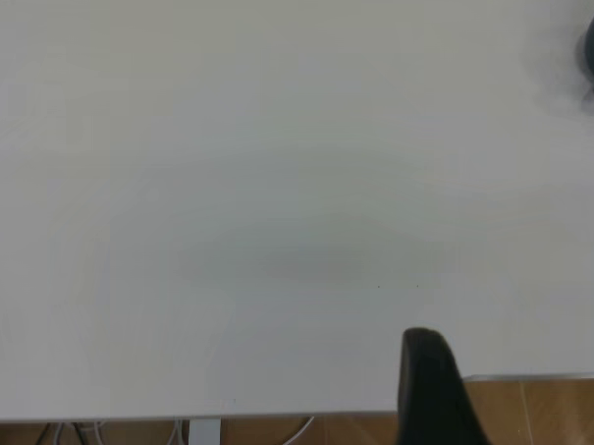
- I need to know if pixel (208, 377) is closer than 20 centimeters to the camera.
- No.
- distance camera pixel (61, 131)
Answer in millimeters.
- About 522 millimeters.
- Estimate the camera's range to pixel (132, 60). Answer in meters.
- About 0.553 meters.
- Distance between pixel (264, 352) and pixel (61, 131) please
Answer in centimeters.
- About 26.1 centimeters.
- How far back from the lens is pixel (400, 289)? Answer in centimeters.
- About 45.7 centimeters.
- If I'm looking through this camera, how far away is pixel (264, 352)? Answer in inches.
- About 17.3 inches.
